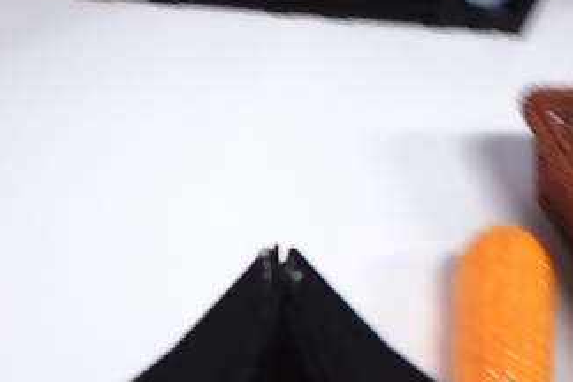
**What distance along the pointing axis separates the jaws from the orange-yellow corn (inches)? Just the number.**
9

**What left-right shift would put the TCP in line with the orange-yellow corn (inches)?**
right: 4

